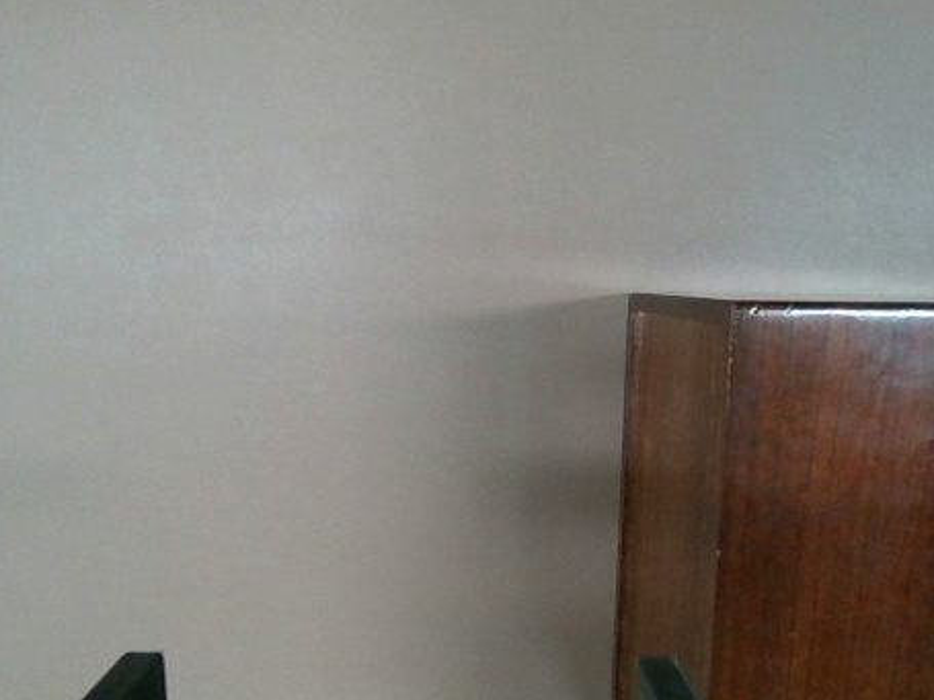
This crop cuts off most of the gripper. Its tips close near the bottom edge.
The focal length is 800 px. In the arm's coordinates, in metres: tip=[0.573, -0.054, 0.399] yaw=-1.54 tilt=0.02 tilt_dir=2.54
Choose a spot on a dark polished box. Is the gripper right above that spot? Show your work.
Dark polished box: pixel (875, 573)
Going straight down, the gripper lands at: (443, 422)
Gap right in the image: about 0.201 m
Gap up in the image: about -0.044 m
Image right, in the arm's axes = (cos(yaw), sin(yaw)) = (cos(-1.54), sin(-1.54)) = (0.031, -1.000)
Image up, in the arm's axes = (-sin(yaw), cos(yaw)) = (1.000, 0.031)
Move = gap right * image right + gap up * image up = 0.201 * (0.031, -1.000) + (-0.044) * (1.000, 0.031) = (-0.038, -0.202) m
Target = tip + move = (0.573, -0.054) + (-0.038, -0.202) = (0.535, -0.256) m
Distance to move = sqrt((-0.038)^2 + (-0.202)^2) = 0.206 m
Lined up (within 0.02 m)? 0.206 >= 0.02, so no
